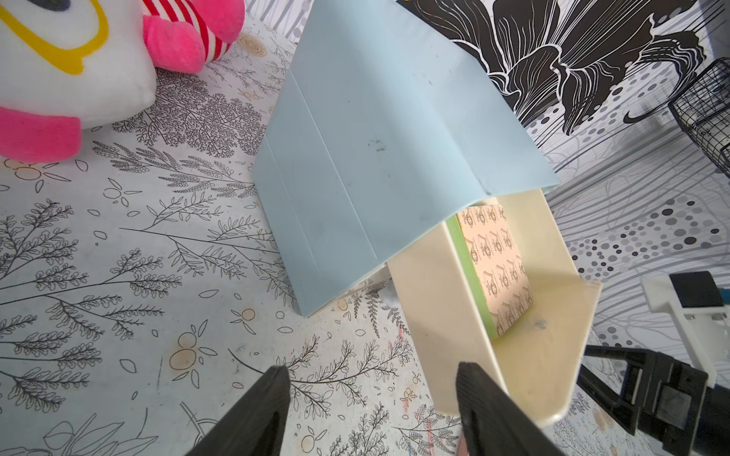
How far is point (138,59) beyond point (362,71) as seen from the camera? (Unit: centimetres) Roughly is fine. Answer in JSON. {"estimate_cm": 4}
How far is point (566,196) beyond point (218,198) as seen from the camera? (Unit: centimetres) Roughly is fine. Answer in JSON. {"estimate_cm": 51}
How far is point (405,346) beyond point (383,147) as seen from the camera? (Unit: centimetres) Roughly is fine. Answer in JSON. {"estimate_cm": 13}
